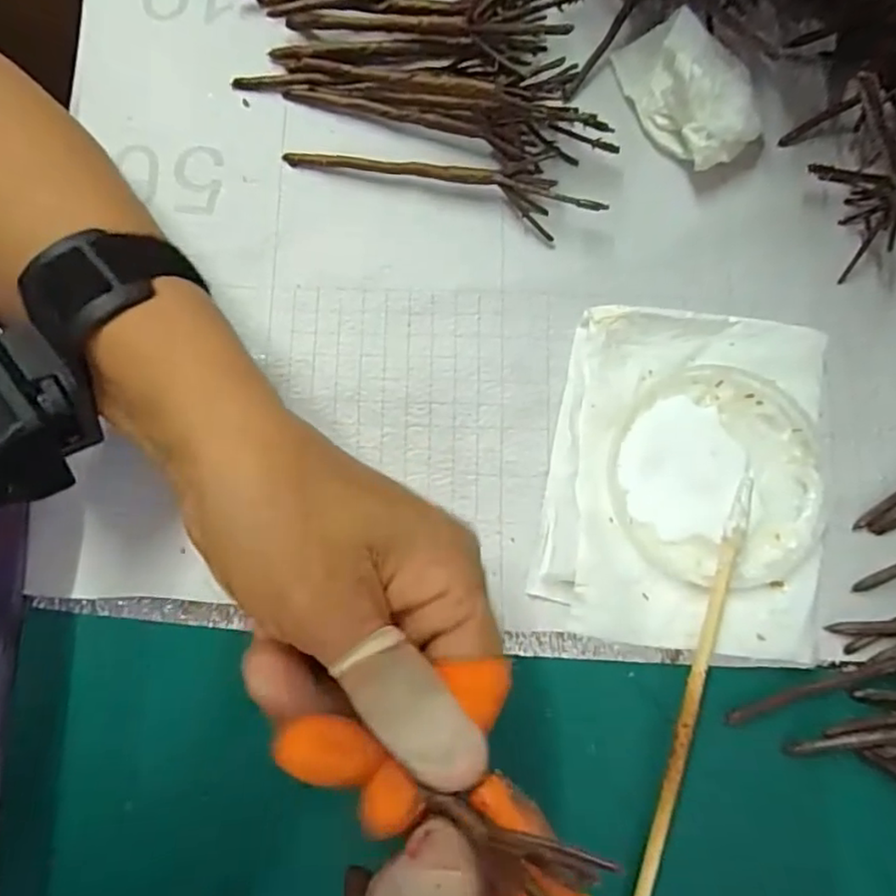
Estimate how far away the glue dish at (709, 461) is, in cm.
26.4
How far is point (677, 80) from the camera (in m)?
0.27
